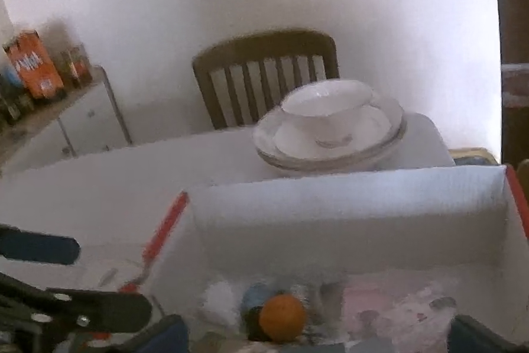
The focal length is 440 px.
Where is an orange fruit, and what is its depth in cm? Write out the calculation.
Location: (281, 321)
Opposite edges: (266, 301), (300, 335)
Span in pixels = sqrt((300 - 266)**2 + (335 - 301)**2) = 48 px
Actual span ~ 3.7 cm
Depth = focal length * actual span / span in pixels = 440 * 3.7 / 48 = 33.9 cm
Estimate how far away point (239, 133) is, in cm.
72.1
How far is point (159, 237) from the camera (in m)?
0.334
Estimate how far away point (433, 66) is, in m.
1.266
